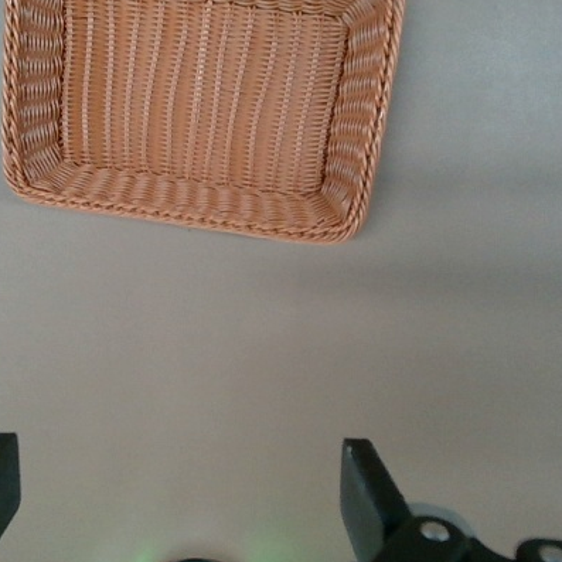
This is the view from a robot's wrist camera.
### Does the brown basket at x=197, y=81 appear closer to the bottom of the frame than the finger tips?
No.

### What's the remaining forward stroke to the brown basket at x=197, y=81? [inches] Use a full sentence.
Depth-wise, along the approach, the brown basket lies in front of the fingers by 15.6 inches.

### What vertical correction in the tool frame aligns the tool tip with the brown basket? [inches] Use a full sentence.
The TCP, moving up or down in the tool frame to center on the brown basket, needs to go 8.1 inches up.

